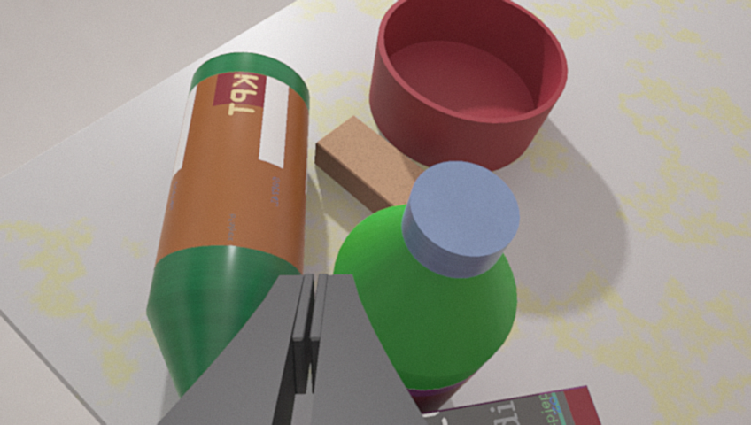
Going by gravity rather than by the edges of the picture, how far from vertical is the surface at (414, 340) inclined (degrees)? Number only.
31
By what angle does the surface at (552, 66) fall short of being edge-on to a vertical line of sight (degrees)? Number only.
1
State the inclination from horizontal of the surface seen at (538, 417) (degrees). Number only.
0
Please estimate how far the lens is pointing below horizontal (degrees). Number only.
57
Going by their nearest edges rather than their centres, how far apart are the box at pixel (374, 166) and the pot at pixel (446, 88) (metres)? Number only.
0.015
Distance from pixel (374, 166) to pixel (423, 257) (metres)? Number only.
0.180
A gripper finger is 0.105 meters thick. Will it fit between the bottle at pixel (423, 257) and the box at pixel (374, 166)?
no
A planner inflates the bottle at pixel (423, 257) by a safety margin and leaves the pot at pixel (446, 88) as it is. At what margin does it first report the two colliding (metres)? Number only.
0.105
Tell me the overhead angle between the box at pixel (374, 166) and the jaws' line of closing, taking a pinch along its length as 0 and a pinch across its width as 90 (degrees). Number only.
43
